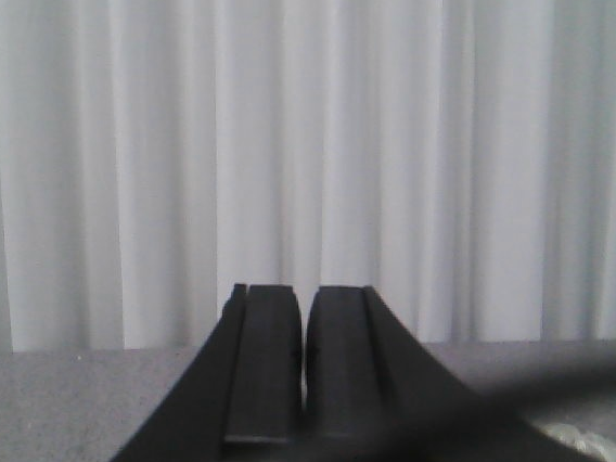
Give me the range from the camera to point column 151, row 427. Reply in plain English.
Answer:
Close to 7.0 cm.
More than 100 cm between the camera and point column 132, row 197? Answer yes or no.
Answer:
no
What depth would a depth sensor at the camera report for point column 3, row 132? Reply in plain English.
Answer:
Depth: 70.8 cm.
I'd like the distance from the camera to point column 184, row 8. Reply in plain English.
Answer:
It's roughly 69.8 cm from the lens.
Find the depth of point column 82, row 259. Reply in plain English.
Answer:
78.3 cm.
